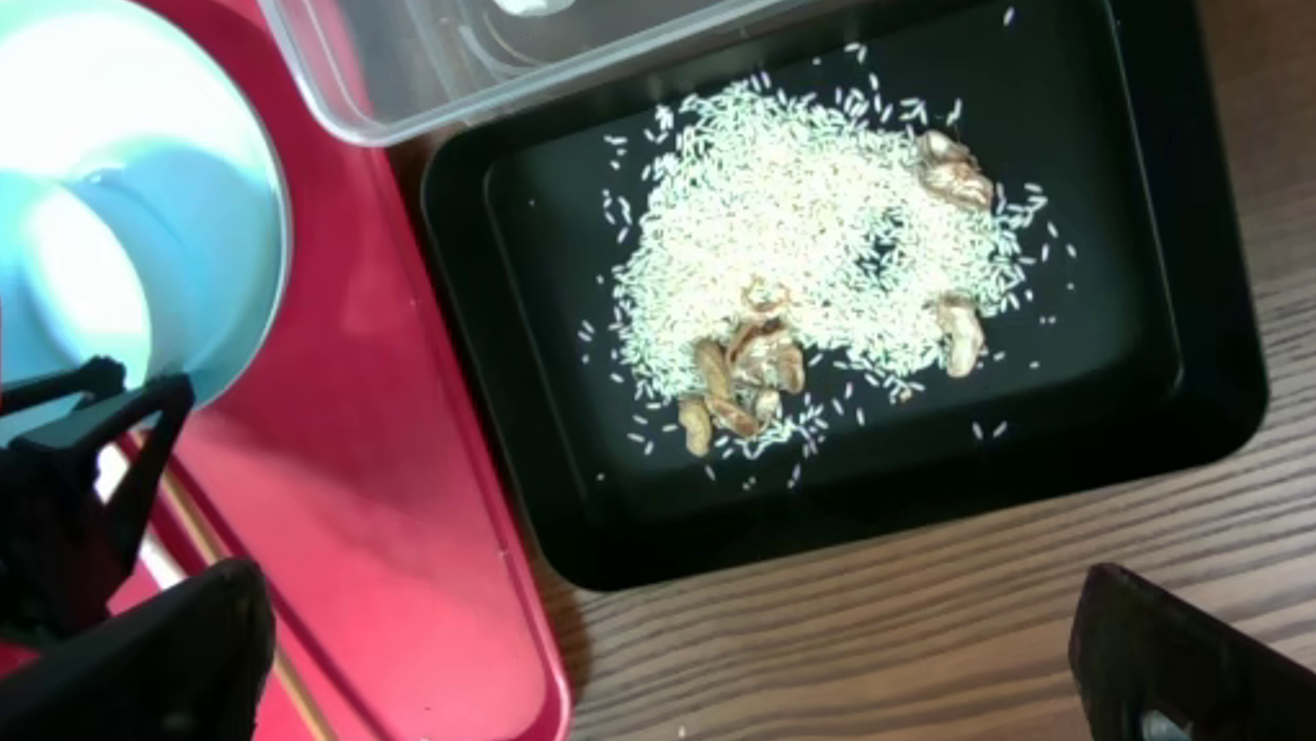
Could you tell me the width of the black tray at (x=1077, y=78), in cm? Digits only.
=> 27.6
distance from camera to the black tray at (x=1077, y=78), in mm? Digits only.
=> 306
